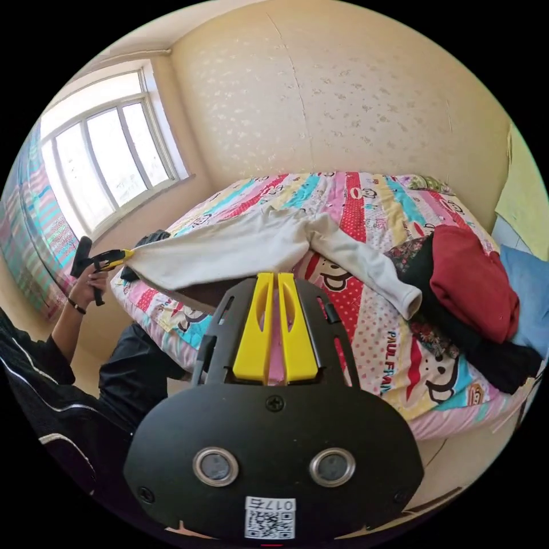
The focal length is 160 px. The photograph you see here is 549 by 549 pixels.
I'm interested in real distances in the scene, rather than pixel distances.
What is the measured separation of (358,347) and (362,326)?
0.051m

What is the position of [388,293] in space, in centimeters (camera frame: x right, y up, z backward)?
(27.2, -2.9, -33.0)

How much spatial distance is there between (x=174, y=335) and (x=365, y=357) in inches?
19.30

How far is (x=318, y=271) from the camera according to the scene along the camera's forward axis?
461 millimetres

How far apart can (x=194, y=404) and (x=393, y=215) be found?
0.873 metres

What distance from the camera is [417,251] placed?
33.9 centimetres

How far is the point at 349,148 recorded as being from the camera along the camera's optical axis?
0.993m

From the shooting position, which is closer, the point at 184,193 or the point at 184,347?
the point at 184,347

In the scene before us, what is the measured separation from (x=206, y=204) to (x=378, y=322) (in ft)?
4.766

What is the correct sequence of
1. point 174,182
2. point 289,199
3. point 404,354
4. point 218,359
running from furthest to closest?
point 174,182
point 289,199
point 404,354
point 218,359

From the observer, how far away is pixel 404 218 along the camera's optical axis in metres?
0.572

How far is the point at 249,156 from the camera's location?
1.384 m

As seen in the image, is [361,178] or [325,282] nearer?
[325,282]

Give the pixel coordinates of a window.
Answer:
(109,159)

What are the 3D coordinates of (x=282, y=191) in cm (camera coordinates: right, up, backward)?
(5.5, 63.1, -102.9)

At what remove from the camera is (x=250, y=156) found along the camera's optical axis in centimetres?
137.8

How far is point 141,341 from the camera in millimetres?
441

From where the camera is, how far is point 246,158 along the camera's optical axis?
141.0 centimetres
